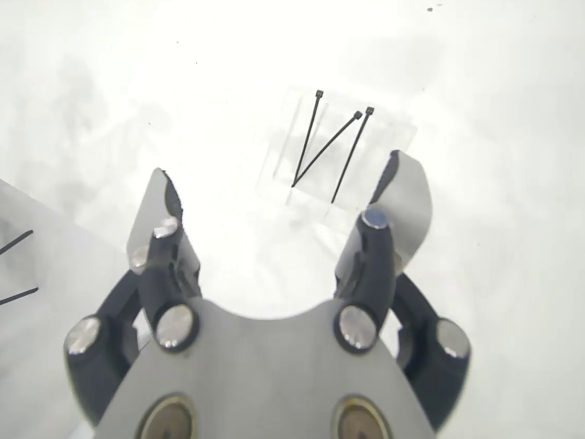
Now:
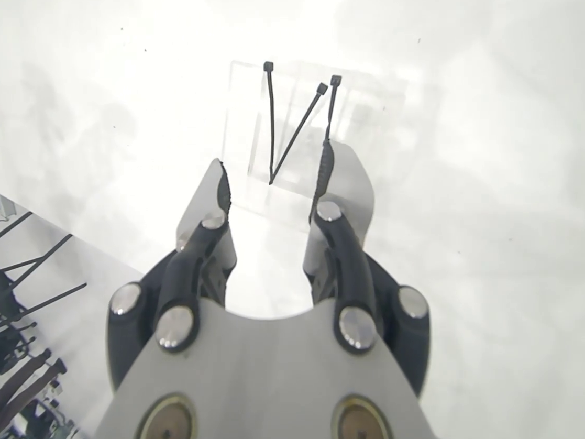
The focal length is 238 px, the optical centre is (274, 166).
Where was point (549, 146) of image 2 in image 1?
[508, 175]
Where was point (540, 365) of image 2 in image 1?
[497, 352]
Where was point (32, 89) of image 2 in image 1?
[68, 80]
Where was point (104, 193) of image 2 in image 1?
[122, 184]
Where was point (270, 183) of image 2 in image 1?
[292, 186]
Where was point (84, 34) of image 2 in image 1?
[138, 41]
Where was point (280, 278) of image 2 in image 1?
[286, 273]
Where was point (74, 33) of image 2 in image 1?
[129, 38]
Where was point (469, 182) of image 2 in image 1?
[451, 197]
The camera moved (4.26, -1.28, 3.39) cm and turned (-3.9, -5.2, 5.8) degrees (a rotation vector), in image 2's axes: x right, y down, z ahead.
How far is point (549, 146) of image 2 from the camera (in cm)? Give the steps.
In image 1: (508, 175)
Lens distortion: small
With the camera's turn undone = (508, 175) rotated by (3.9, 5.2, -5.8) degrees = (554, 132)
Disparity in y = 132 - 146 = -14 px
Pixels from centre = 132 - 166 = -34 px
Depth = (focal length · move down - pixels from centre · move ahead) / disparity = (238 · (-1.28) - (-34) · 3.39) / (-14) = (-304.64 - (-115.26)) / (-14) = -189.38 / (-14) = 13.5 cm
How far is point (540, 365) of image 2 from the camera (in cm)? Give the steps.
In image 1: (497, 352)
Lens distortion: small
With the camera's turn undone = (497, 352) rotated by (3.9, 5.2, -5.8) degrees = (547, 318)
Disparity in y = 318 - 365 = -47 px
Pixels from centre = 318 - 166 = 152 px
Depth = (focal length · move down - pixels from centre · move ahead) / disparity = (238 · (-1.28) - 152 · 3.39) / (-47) = (-304.64 - 515.28) / (-47) = -819.92 / (-47) = 17.4 cm
